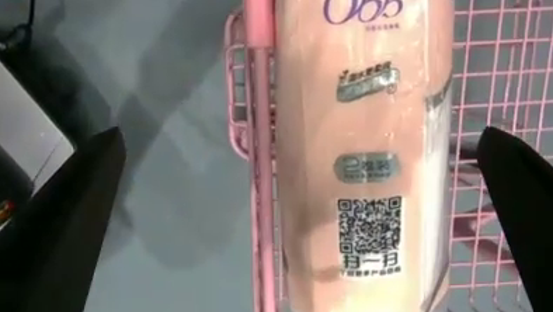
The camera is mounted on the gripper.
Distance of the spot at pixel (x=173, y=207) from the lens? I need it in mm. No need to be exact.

938 millimetres.

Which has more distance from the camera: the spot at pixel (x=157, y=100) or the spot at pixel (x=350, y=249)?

The spot at pixel (x=157, y=100).

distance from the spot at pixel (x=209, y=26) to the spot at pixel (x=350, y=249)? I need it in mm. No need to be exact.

692 millimetres.

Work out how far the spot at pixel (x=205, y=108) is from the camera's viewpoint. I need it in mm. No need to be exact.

874 millimetres.

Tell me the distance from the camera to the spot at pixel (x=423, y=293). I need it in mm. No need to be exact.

225 millimetres.

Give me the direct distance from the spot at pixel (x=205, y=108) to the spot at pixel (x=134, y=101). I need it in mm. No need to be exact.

134 millimetres.

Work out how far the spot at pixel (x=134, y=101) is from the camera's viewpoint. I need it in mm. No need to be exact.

856 millimetres.

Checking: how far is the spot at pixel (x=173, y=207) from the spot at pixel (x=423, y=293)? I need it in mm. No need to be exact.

769 millimetres.

